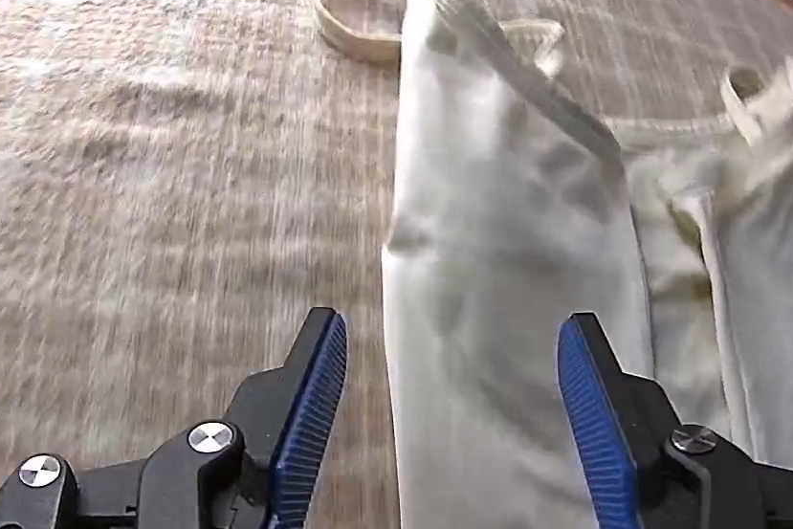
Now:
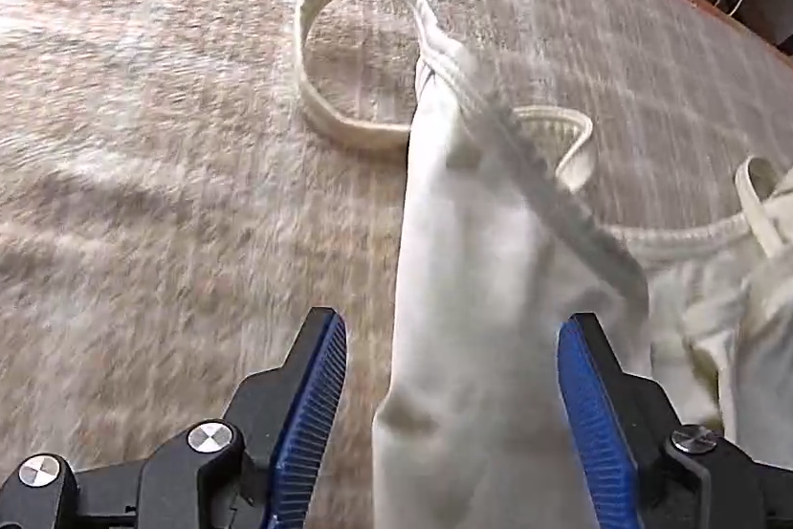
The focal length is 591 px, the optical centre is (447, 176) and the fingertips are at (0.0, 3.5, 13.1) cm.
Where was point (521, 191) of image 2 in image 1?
[494, 67]
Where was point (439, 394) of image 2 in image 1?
[433, 213]
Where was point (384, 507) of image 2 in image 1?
[392, 322]
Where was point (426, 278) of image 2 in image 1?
[417, 126]
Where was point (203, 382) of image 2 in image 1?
[244, 227]
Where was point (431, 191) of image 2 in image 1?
[417, 64]
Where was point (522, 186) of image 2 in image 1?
[495, 64]
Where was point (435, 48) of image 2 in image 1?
out of view
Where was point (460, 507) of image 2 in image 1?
[456, 309]
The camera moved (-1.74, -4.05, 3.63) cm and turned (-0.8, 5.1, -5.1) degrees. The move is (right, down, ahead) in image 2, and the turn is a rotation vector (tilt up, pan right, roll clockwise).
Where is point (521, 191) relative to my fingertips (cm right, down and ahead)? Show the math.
In image 1: (494, 67)
Lens distortion: small
Without the rotation = (494, 67) rotated by (0.8, -5.1, 5.1) degrees = (451, 61)
Parallax in y = 61 - 191 = -130 px
Pixels from centre = 61 - 176 = -115 px
Depth = (focal length * move down - pixels from centre * move ahead) / parallax = (591 * (-4.05) - (-115) * 3.63) / (-130) = (-2393.55 - (-417.45)) / (-130) = -1976.1 / (-130) = 15.2 cm
Right of the camera = (x - centre x) * depth / focal length = (521 - 447) * 15.2 / 591 = 1.9 cm
Down from the camera = (y - centre y) * depth / focal length = (191 - 176) * 15.2 / 591 = 0.4 cm
From the fingertips = (right, down, depth) - fingertips = (1.9, 0.4, 15.2) - (0.0, 3.5, 13.1) = (1.9, -3.1, 2.1) cm
Between the fingers? no
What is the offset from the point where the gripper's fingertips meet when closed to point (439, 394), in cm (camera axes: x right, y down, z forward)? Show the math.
In image 1: (433, 213)
Lens distortion: small
Without the rotation = (433, 213) rotated by (0.8, -5.1, 5.1) degrees = (377, 201)
Parallax in y = 201 - 394 = -193 px
Pixels from centre = 201 - 176 = 25 px
Depth = (focal length * move down - pixels from centre * move ahead) / parallax = (591 * (-4.05) - 25 * 3.63) / (-193) = (-2393.55 - 90.75) / (-193) = -2484.3 / (-193) = 12.9 cm
Right of the camera ~ -0.2 cm
Down from the camera ~ 5.0 cm
From the fingertips = (right, down, depth) - fingertips = (-0.2, 5.0, 12.9) - (0.0, 3.5, 13.1) = (-0.2, 1.5, -0.2) cm
Between the fingers? maybe
